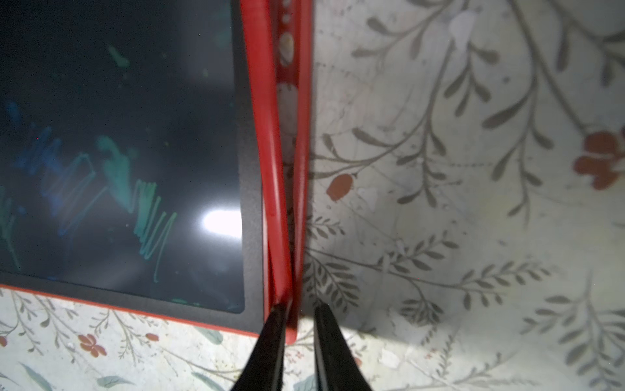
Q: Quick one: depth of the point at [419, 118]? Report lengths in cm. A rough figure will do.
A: Estimated at 7 cm.
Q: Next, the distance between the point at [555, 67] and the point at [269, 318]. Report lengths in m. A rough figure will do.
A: Just about 0.11 m.
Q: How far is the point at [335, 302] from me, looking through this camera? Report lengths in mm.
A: Maybe 95 mm.
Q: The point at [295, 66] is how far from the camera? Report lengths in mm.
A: Depth: 70 mm.
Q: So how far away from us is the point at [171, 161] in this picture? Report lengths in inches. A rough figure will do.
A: Somewhere near 3 in.
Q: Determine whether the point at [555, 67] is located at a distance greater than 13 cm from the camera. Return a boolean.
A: false
